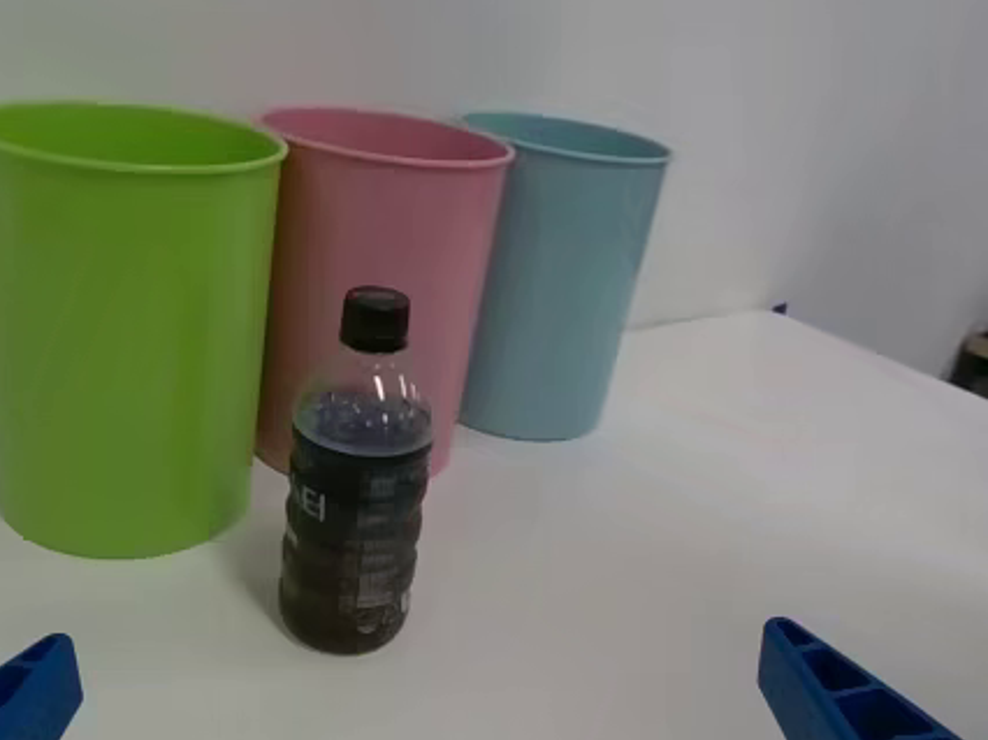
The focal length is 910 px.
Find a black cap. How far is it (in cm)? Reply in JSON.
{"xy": [367, 316], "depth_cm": 40.3}
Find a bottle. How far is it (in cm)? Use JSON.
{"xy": [360, 446], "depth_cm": 41.1}
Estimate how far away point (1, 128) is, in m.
0.480
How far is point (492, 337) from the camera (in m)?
0.674
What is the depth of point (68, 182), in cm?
41.1
